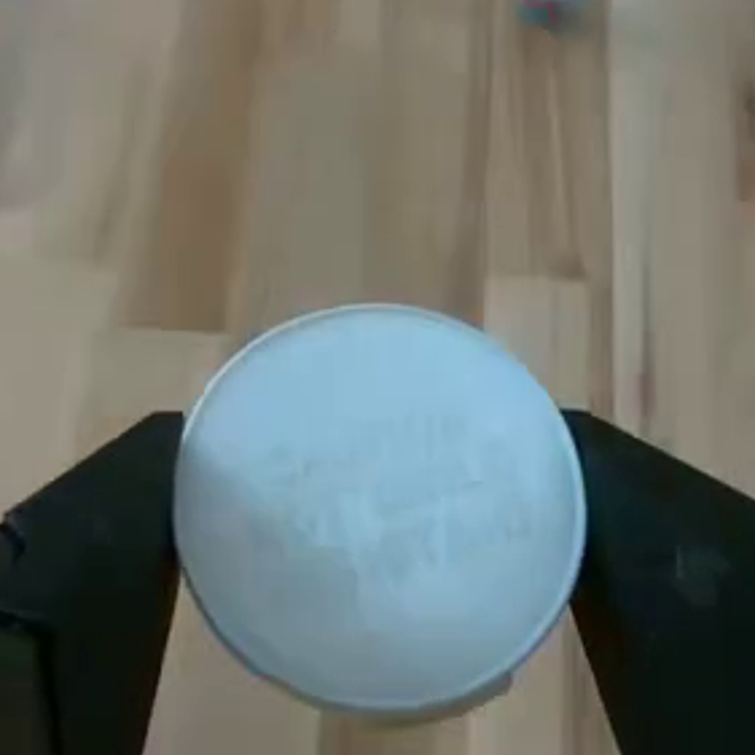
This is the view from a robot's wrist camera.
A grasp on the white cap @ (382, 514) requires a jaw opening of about 0.043 metres.
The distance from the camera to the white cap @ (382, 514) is 0.091 metres.
